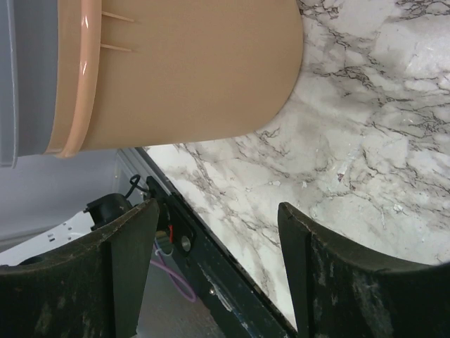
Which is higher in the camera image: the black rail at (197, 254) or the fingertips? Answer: The fingertips.
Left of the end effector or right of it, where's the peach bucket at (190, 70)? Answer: Left.
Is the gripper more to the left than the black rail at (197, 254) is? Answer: Nope.
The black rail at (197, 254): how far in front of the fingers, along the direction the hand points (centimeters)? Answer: 13.2 cm.
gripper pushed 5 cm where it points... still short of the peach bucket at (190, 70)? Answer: Yep.
